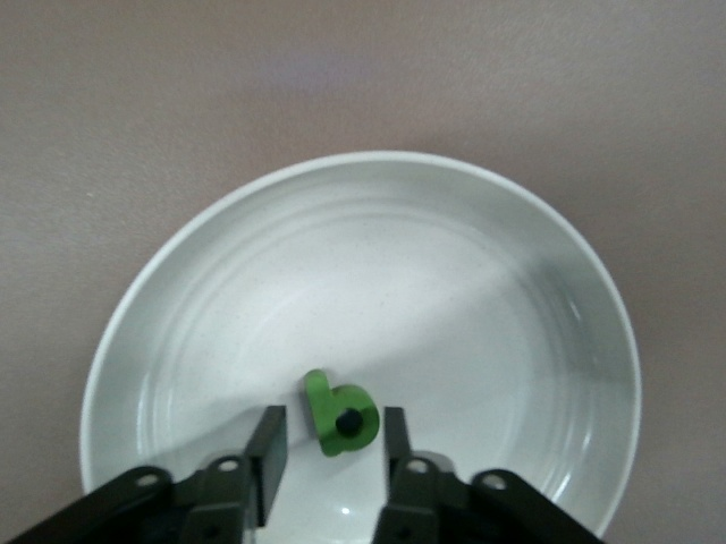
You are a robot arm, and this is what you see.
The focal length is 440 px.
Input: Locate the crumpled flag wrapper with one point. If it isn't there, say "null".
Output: null
